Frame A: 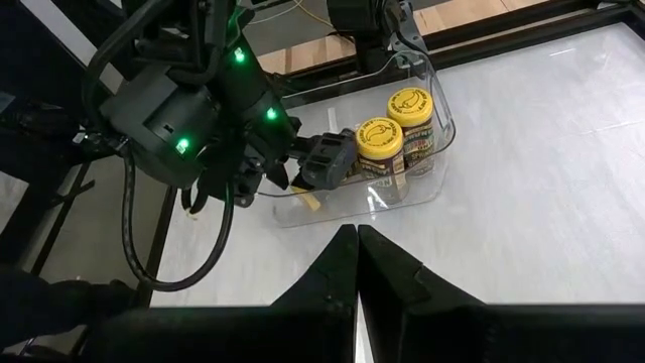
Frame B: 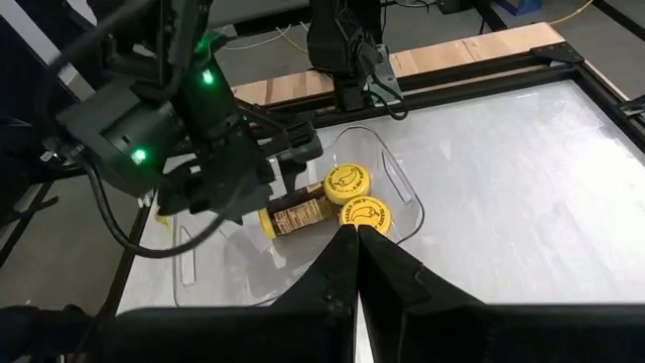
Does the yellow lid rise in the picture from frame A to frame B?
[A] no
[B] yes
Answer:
[A]
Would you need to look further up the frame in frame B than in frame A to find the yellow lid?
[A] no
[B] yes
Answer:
[A]
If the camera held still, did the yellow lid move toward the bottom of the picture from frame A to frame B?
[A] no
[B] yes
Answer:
[B]
